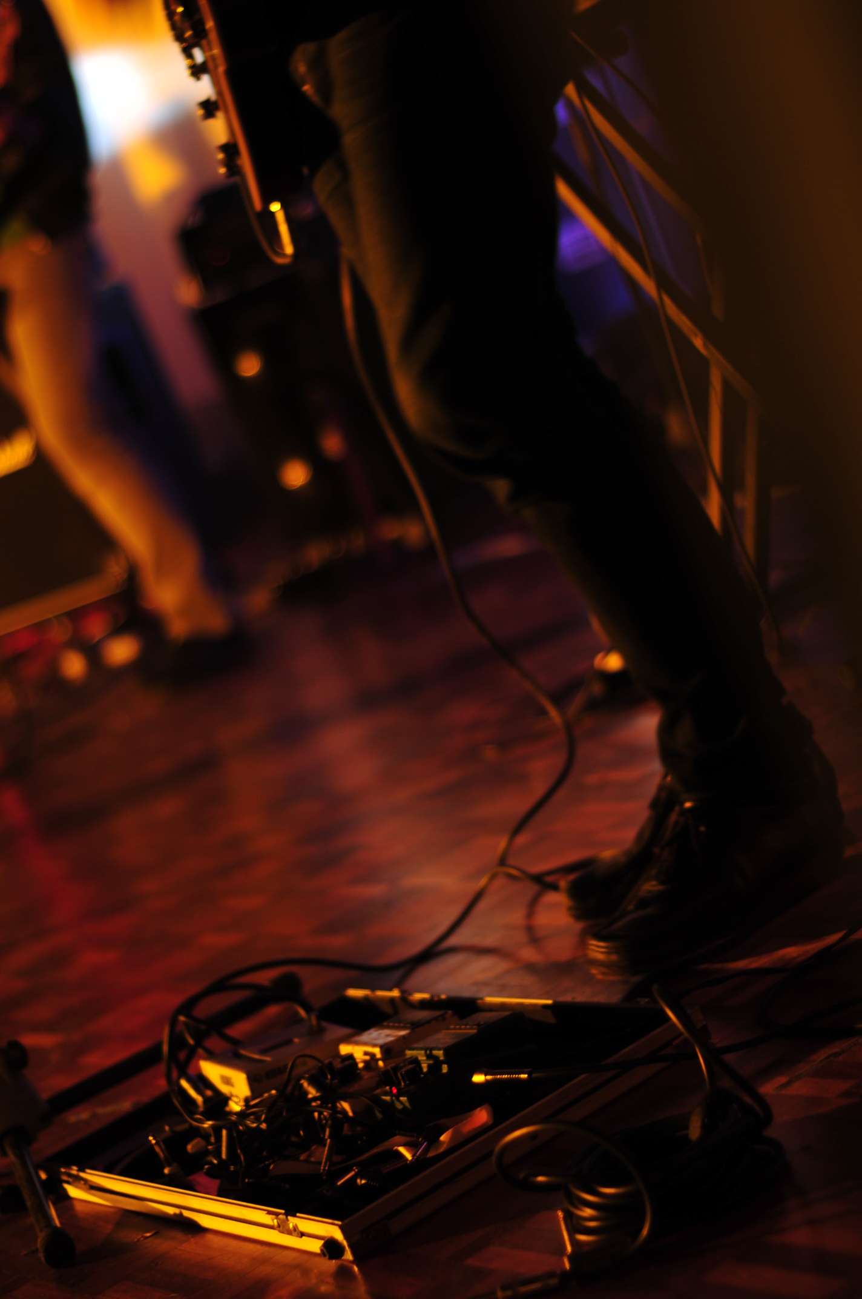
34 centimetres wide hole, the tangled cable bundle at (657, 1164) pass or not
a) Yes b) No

a

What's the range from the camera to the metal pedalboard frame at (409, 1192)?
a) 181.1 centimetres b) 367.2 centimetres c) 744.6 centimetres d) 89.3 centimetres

a

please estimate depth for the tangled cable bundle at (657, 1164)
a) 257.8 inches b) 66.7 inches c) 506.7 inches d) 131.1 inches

b

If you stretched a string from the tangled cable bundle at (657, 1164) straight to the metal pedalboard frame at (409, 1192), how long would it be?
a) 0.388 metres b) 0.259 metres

b

